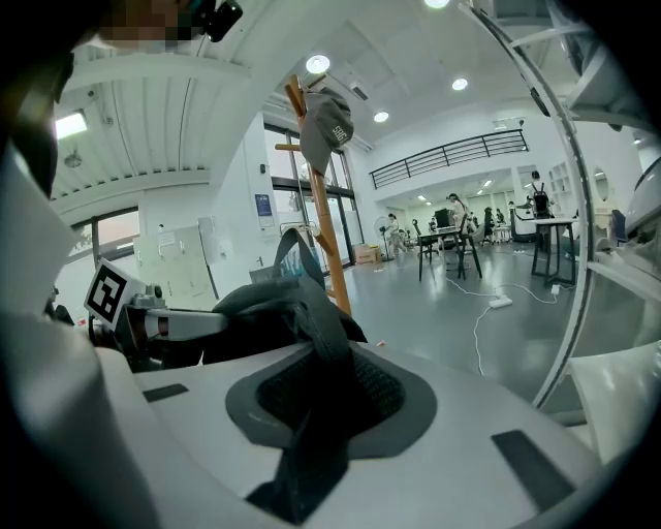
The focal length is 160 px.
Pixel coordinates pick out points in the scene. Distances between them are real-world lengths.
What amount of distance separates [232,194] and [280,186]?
1.204 metres

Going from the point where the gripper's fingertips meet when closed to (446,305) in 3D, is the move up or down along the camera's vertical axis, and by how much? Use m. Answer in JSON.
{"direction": "down", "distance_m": 0.380}

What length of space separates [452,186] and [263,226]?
19.688 ft

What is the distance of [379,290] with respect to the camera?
2.439 metres

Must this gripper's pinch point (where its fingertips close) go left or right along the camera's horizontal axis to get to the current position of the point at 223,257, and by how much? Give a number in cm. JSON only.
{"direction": "left", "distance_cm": 155.8}

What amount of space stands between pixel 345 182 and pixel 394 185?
185.1 cm

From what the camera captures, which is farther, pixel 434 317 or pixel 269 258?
pixel 269 258

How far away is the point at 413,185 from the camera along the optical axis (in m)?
4.866

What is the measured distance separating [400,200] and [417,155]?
1842 mm

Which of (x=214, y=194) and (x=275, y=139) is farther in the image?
(x=275, y=139)

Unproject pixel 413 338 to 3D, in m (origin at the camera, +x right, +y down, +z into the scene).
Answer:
(0.679, 0.609, 1.155)

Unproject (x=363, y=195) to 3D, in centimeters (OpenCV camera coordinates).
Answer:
(113.4, -260.1, 545.9)

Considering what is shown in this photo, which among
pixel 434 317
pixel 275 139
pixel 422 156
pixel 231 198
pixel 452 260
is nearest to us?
pixel 434 317

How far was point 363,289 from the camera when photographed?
106.69 inches

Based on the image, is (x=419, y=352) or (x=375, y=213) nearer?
(x=419, y=352)

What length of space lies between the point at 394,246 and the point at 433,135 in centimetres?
419.7

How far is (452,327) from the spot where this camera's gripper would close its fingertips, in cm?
151.8

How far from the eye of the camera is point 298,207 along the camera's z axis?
147.35 inches

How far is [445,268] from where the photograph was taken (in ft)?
8.605

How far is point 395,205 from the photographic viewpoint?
593.0cm

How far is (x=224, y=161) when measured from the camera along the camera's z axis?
1754 millimetres

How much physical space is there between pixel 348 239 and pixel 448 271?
3244 mm

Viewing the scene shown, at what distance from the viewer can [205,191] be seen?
2051mm

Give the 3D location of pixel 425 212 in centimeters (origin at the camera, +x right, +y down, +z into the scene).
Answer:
(344.8, -199.5, 516.7)

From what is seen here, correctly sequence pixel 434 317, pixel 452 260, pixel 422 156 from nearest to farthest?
pixel 434 317, pixel 452 260, pixel 422 156

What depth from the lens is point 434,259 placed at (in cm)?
340.2

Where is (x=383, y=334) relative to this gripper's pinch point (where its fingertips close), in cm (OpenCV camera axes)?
(48.0, 58.1, 123.3)
